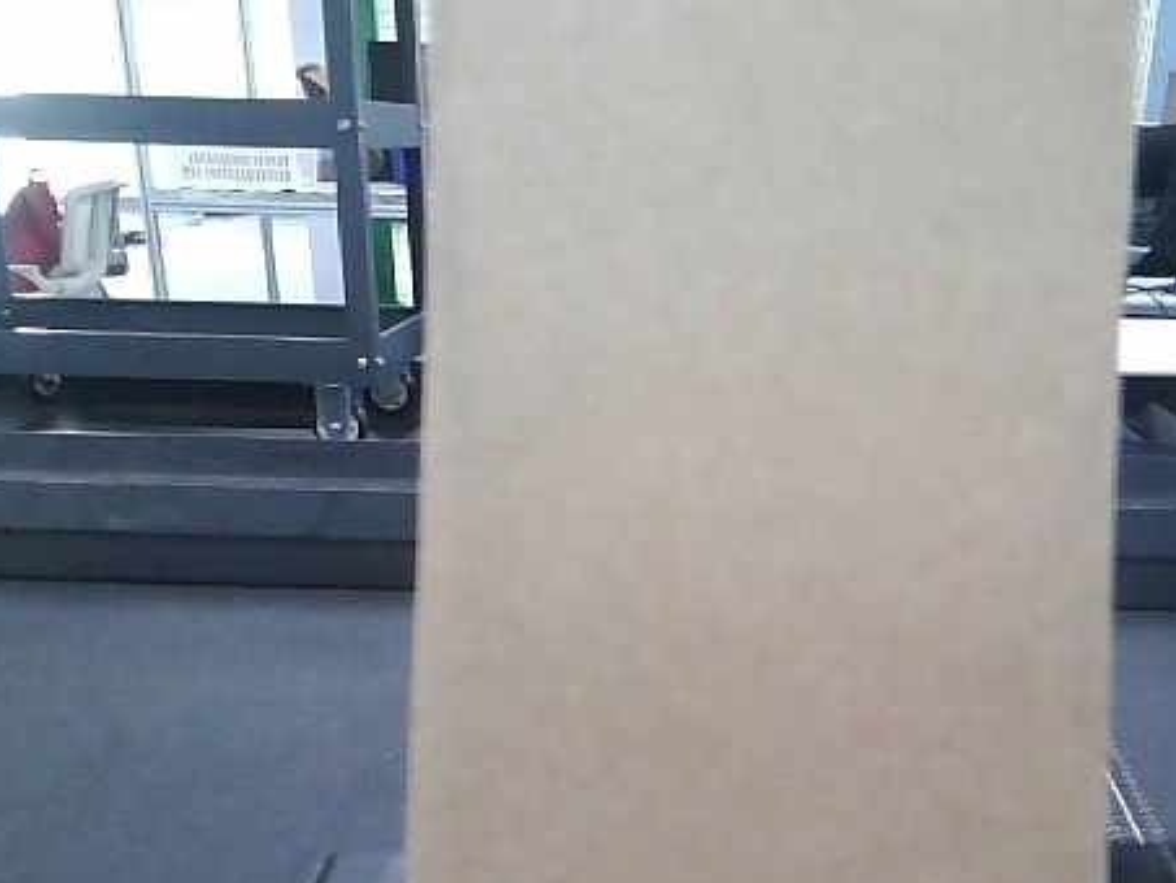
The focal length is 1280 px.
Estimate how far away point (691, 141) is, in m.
0.091
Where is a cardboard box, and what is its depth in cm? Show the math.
Pixel: (772, 468)
Edges: (416, 612), (1111, 632)
Span in pixels = √((1111 - 416)² + (632 - 612)²) = 695 px
True span ≈ 5.0 cm
Distance from the camera = focal length × true span / span in pixels = 1280 × 5.0 / 695 = 9.2 cm
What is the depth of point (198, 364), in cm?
166.2
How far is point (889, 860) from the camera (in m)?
0.091
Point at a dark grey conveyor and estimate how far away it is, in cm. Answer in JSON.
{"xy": [110, 780], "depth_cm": 70.6}
